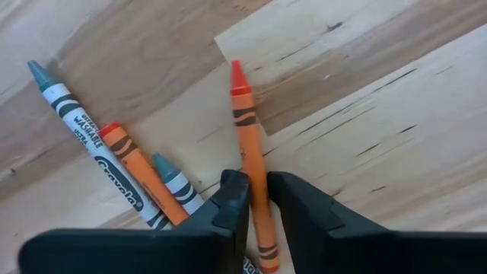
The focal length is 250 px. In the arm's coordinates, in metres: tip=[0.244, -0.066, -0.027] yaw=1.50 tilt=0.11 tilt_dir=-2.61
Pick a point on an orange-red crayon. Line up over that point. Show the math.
Orange-red crayon: pixel (242, 98)
Going straight down, the gripper lands at: (267, 182)
Error right in the image ≈ -0.010 m
Error up in the image ≈ 0.037 m
Image right, in the arm's axes = (cos(yaw), sin(yaw)) = (cos(1.50), sin(1.50)) = (0.071, 0.997)
Image up, in the arm's axes = (-sin(yaw), cos(yaw)) = (-0.997, 0.071)
Move = error right * image right + error up * image up = -0.010 * (0.071, 0.997) + 0.037 * (-0.997, 0.071) = (-0.038, -0.007) m
Goal = tip + move = (0.244, -0.066) + (-0.038, -0.007) = (0.206, -0.073) m
Length of the move = sqrt((-0.038)^2 + (-0.007)^2) = 0.039 m
Lined up to begin with (within 0.02 m)? 0.039 >= 0.02, so no
